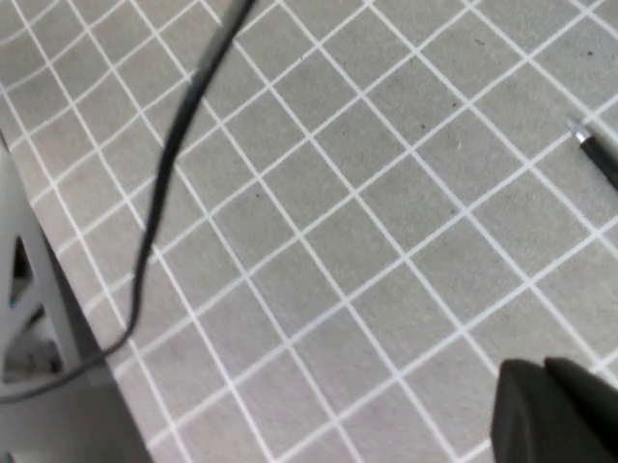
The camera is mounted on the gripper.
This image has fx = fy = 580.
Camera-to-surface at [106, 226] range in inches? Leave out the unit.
13.0

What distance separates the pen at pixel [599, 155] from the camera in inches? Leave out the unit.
10.8

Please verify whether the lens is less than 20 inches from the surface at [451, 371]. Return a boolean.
true

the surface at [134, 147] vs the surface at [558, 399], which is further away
surface at [134, 147]

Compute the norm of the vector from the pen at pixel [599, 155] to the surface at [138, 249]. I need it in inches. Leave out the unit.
9.3

